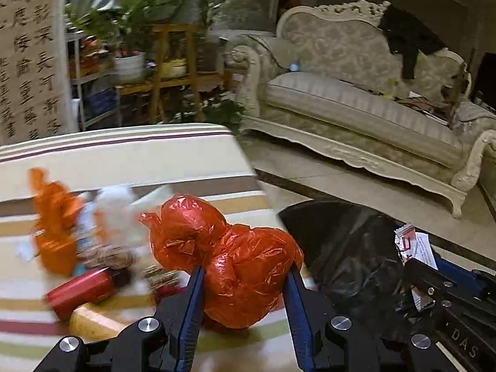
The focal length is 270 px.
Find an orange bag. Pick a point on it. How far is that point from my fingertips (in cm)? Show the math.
Where the fingertips would meet: pixel (243, 276), depth ≈ 13.1 cm
Orange bag: pixel (246, 262), depth ≈ 11.4 cm
Forward = object depth - fingertip depth = 11.4 - 13.1 = -1.7 cm
Right of the fingertips ≈ 0.1 cm
Down from the fingertips ≈ -1.0 cm
Total distance = sqrt(forward^2 + right^2 + down^2) = sqrt((-1.7)^2 + 0.1^2 + (-1.0)^2) = 2.0 cm
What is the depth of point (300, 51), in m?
1.838
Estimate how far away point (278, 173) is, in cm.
151.9
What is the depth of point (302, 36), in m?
1.794
